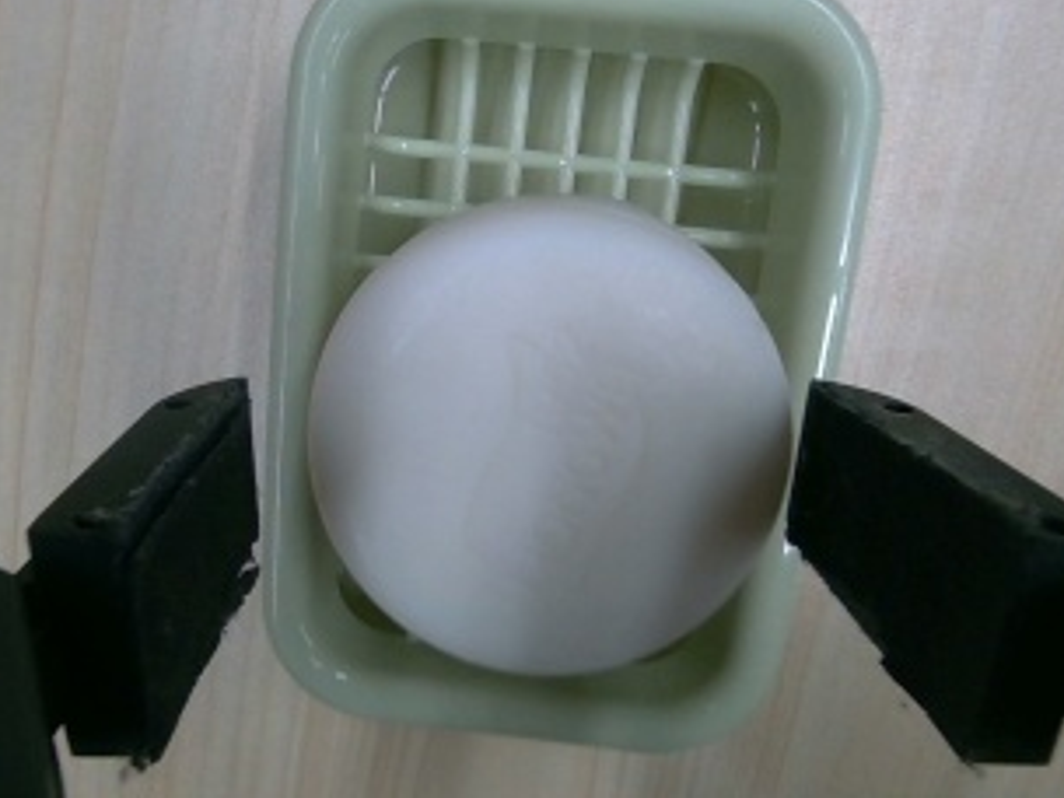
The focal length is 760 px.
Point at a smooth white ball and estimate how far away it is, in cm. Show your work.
Pixel: (551, 435)
Opposite edges: (549, 201), (549, 673)
Apparent size = 673 - 201 = 472 px
Physical size: about 6.3 cm
Distance = focal length * physical size / apparent size = 760 * 6.3 / 472 = 10.1 cm
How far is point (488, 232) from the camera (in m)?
0.093
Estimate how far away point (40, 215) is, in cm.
14.8
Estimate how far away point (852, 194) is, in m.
0.107
